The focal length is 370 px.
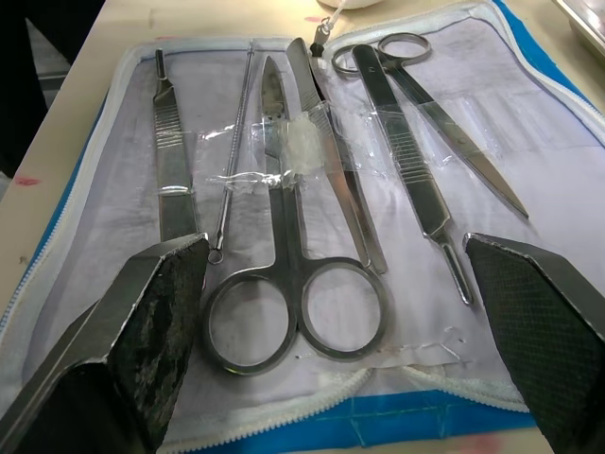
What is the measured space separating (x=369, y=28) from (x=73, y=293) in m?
0.16

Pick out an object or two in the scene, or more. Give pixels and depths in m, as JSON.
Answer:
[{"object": "instruments", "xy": [292, 237], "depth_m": 0.105}]

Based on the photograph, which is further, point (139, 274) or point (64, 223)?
point (64, 223)

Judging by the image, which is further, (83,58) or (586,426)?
(83,58)

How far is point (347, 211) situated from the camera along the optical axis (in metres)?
0.11

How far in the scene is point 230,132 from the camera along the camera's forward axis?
0.13 m

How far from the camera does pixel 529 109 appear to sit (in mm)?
132

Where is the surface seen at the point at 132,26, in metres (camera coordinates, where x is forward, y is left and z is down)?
(0.191, 0.087, -0.102)

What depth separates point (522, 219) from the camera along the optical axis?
105 mm

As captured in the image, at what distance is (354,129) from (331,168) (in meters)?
0.02

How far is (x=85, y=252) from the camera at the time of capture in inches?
3.94

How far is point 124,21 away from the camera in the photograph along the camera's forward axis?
0.638ft

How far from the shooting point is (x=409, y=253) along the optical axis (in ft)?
0.33

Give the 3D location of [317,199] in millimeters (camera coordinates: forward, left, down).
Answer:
(112, -5, -7)

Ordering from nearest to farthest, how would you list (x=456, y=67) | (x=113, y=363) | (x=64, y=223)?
(x=113, y=363) < (x=64, y=223) < (x=456, y=67)

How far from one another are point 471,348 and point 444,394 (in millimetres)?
12

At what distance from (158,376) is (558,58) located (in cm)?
19.0

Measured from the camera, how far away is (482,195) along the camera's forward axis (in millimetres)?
111
